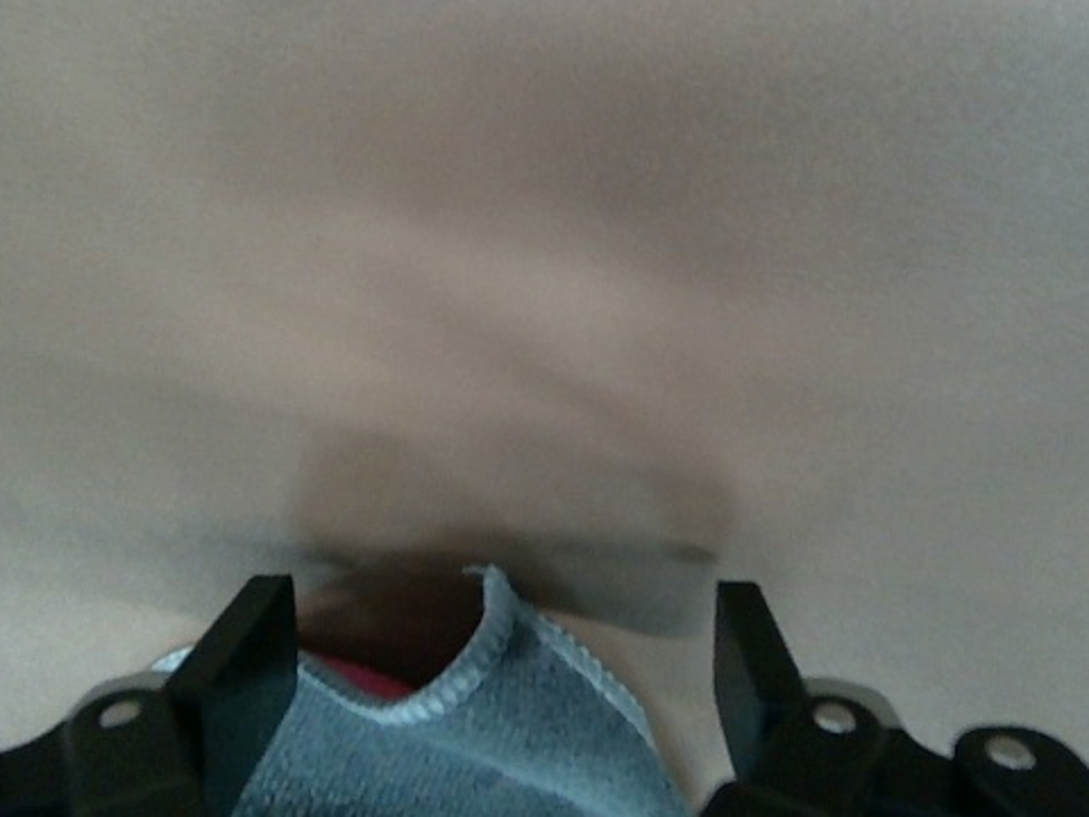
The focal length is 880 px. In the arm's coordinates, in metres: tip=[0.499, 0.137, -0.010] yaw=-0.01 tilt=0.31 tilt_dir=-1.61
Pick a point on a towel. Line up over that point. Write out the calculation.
Towel: at (463, 754)
Spot straight below the gripper: (512, 611)
Error right in the picture ≈ -0.008 m
Error up in the picture ≈ -0.016 m
Picture right, in the arm's axes = (cos(yaw), sin(yaw)) = (cos(-0.01), sin(-0.01)) = (1.000, -0.010)
Picture up, in the arm's axes = (-sin(yaw), cos(yaw)) = (0.010, 1.000)
Move = error right · picture right + error up · picture up = -0.008 · (1.000, -0.010) + (-0.016) · (0.010, 1.000) = (-0.008, -0.016) m
Target = tip + move = (0.499, 0.137) + (-0.008, -0.016) = (0.491, 0.121) m
Distance to move = √((-0.008)² + (-0.016)²) = 0.018 m
Lined up before moving (within 0.02 m)? 0.018 < 0.02, so yes
